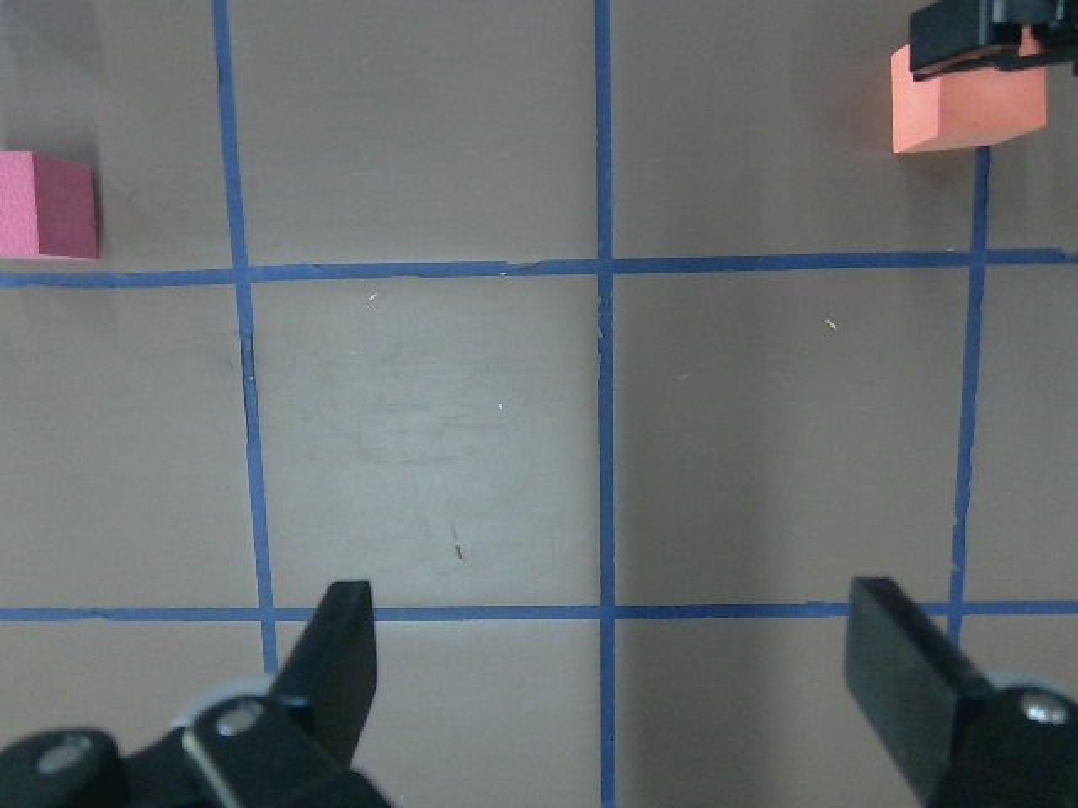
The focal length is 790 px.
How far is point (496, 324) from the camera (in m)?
0.519
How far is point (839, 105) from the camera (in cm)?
49.3
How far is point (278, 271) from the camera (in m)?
0.518
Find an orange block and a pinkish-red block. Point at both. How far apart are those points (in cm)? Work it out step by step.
Orange block: pixel (974, 108), depth: about 43.3 cm
Pinkish-red block: pixel (46, 192), depth: about 46.6 cm
Offset in the image plane: about 53.5 cm
Depth offset = 46.6 - 43.3 = 3.3 cm
Distance = sqrt(offset in the image plane^2 + depth offset^2) = sqrt(53.5^2 + 3.3^2) = 53.6 cm
